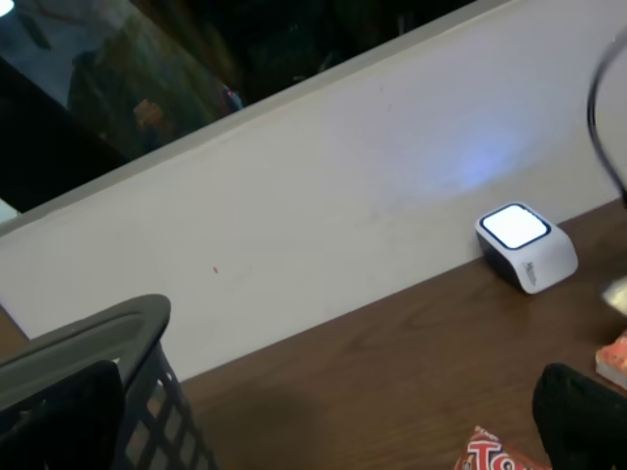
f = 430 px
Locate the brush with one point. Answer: This image doesn't seem to have a brush in it.
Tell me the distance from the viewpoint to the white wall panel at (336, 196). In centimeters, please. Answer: Around 65.8 centimeters.
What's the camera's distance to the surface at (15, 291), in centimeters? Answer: Close to 68.7 centimeters.
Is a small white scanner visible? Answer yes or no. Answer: yes
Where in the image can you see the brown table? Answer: (401, 380)
